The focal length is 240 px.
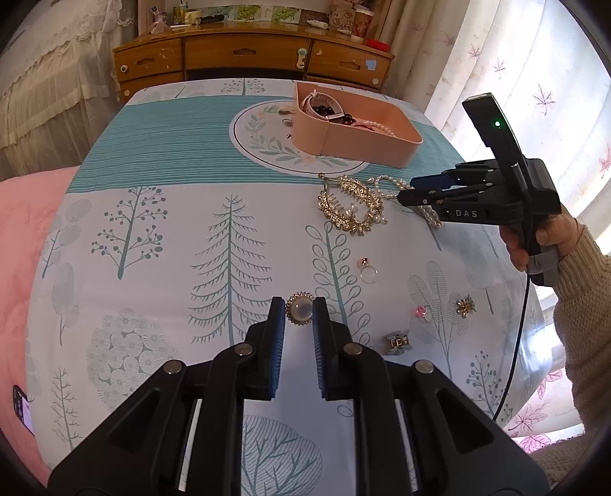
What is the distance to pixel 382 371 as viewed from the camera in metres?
0.066

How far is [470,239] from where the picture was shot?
9.57 inches

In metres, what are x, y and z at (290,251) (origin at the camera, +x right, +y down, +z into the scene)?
(-0.008, 0.010, 0.193)

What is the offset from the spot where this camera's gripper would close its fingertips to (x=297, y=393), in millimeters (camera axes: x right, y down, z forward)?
(-2, 69, 4)

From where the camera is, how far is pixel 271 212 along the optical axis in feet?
0.697

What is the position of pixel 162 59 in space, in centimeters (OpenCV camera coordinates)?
(-54.6, -71.3, 59.9)

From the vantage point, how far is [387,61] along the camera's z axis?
2.305 feet

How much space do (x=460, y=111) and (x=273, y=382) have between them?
2.381ft

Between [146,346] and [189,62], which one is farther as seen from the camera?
[189,62]

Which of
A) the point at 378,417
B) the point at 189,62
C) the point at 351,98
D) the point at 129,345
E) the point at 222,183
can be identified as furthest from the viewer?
the point at 189,62

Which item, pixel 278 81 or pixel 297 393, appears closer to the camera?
pixel 297 393

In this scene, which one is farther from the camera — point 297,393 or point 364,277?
point 364,277

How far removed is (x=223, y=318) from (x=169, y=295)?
0.047m

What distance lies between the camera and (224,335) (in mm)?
148

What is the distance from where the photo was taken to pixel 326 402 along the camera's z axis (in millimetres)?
133

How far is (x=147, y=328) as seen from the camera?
0.451ft

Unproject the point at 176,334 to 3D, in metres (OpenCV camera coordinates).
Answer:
(-0.088, 0.067, 0.141)

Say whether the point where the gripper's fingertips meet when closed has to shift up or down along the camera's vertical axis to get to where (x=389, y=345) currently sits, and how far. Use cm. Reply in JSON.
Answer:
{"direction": "down", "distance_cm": 4.8}

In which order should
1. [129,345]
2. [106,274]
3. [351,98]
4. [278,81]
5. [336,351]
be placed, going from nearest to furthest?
[336,351] < [129,345] < [106,274] < [351,98] < [278,81]

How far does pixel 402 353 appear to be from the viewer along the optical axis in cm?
15.8

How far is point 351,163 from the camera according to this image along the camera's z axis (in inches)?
10.82

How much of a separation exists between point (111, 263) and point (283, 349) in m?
0.164

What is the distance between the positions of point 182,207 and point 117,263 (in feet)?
0.269

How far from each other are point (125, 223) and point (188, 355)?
5.44 inches

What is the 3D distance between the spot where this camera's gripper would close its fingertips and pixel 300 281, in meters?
0.050

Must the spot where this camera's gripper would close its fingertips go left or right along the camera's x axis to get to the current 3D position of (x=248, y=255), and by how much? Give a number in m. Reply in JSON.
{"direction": "left", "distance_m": 0.041}

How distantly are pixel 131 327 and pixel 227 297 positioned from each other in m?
0.083
